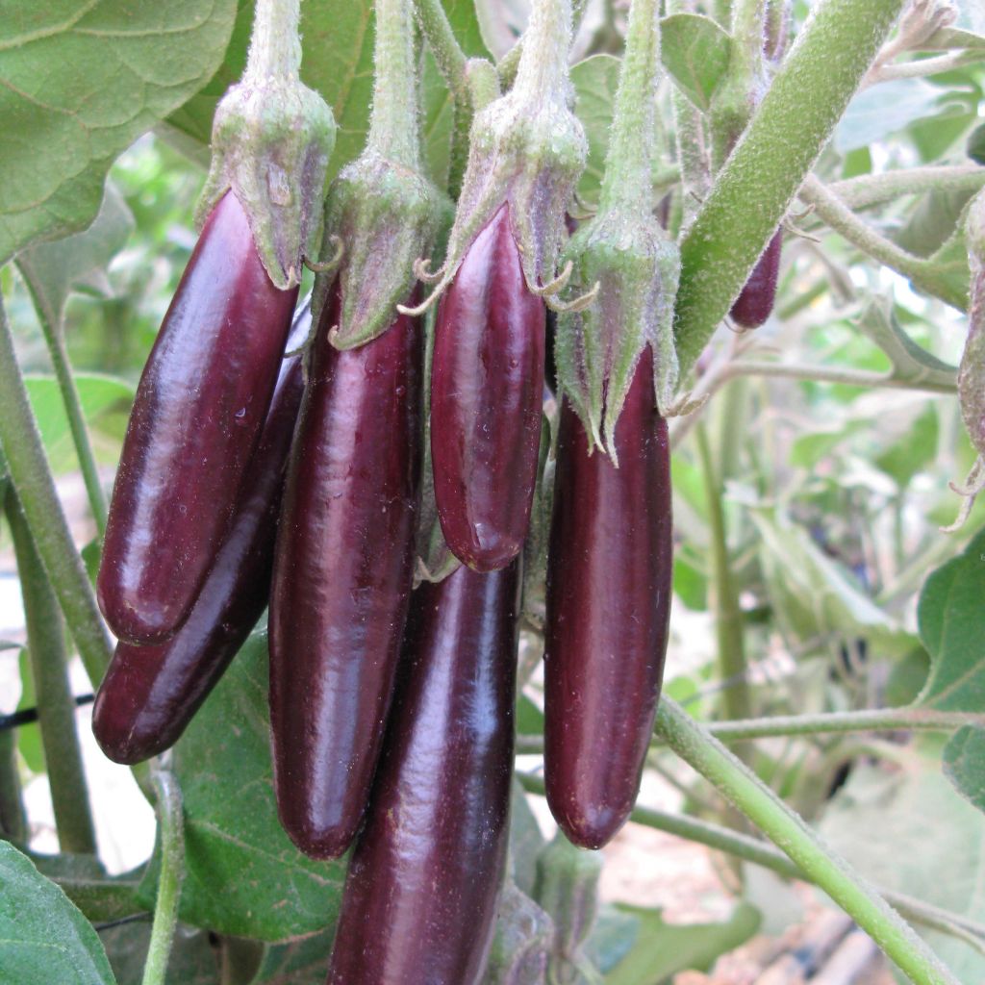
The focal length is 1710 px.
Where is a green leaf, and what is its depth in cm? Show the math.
Location: (243, 822)
Opposite edges: (246, 643), (261, 938)
Size in the image = sqrt((261 - 246)^2 + (938 - 643)^2) = 295 px
Real size: about 7.3 cm
Distance = focal length * real size / size in the image = 1710 * 7.3 / 295 = 42.3 cm
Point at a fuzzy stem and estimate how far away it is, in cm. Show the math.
Location: (70, 399)
Opposite edges: (29, 267), (106, 531)
Size in the image = sqrt((106 - 29)^2 + (531 - 267)^2) = 275 px
Real size: about 8.1 cm
Distance = focal length * real size / size in the image = 1710 * 8.1 / 275 = 50.4 cm
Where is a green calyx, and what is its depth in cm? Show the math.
Location: (618, 319)
Opposite edges: (599, 447), (632, 214)
Size in the image = sqrt((632 - 599)^2 + (447 - 214)^2) = 235 px
Real size: about 4.8 cm
Distance = focal length * real size / size in the image = 1710 * 4.8 / 235 = 34.9 cm
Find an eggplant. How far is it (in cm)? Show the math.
Location: (340, 577)
Opposite edges: (314, 853), (337, 290)
Size in the image = sqrt((337 - 314)^2 + (853 - 290)^2) = 563 px
Real size: about 11.3 cm
Distance = focal length * real size / size in the image = 1710 * 11.3 / 563 = 34.3 cm
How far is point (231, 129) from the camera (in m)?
0.344
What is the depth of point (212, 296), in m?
0.335
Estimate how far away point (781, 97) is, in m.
0.358
